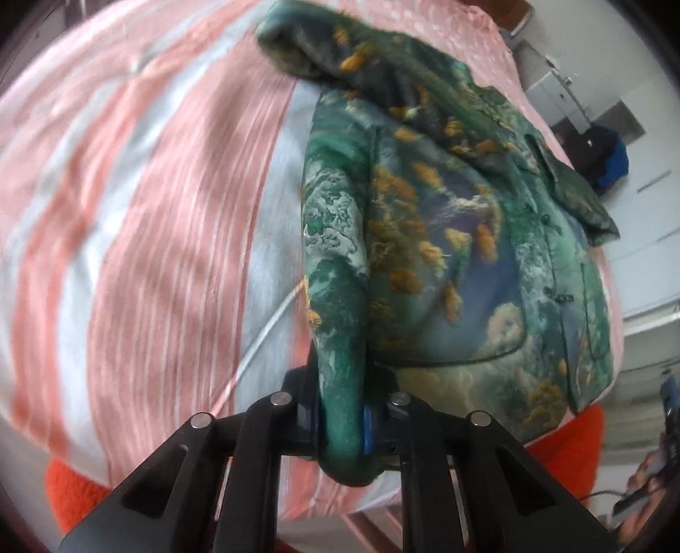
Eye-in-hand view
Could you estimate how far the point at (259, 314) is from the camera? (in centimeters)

11.2 centimeters

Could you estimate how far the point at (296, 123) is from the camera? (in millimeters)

149 millimeters

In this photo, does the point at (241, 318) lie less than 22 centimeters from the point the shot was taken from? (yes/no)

yes

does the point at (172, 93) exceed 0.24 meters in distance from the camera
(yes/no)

no

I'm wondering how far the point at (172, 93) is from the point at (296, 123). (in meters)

0.104 meters

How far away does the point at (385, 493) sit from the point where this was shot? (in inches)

4.2 inches

